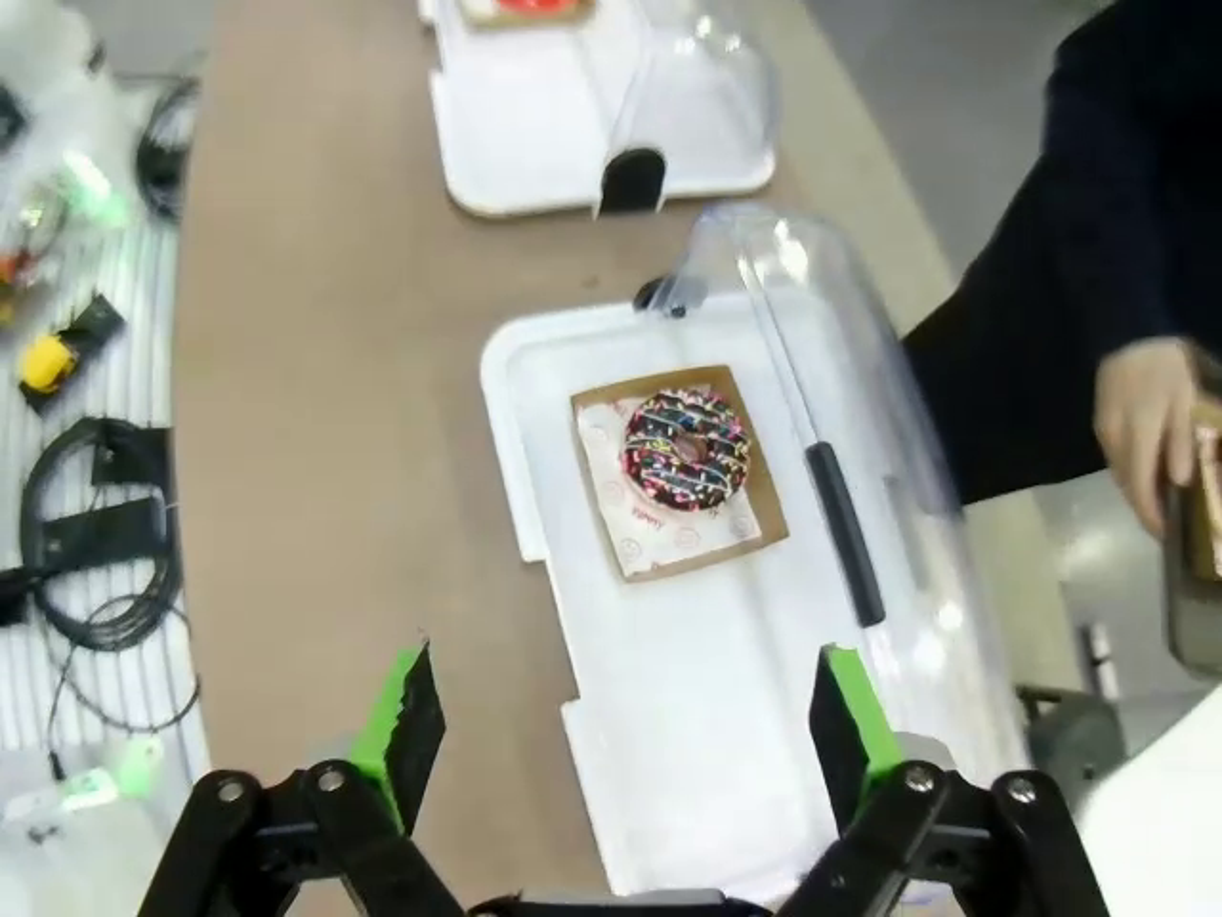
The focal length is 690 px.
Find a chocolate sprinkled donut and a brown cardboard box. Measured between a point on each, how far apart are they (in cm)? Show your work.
Chocolate sprinkled donut: at (684, 438), depth ≈ 49.3 cm
Brown cardboard box: at (760, 491), depth ≈ 50.0 cm
Difference in the image plane ≈ 6.9 cm
Depth difference = 50.0 - 49.3 = 0.7 cm
Distance = √(difference in the image plane² + depth difference²) = √(6.9² + 0.7²) = 6.9 cm
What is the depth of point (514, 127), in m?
0.590
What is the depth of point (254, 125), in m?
0.556
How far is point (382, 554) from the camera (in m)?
0.472
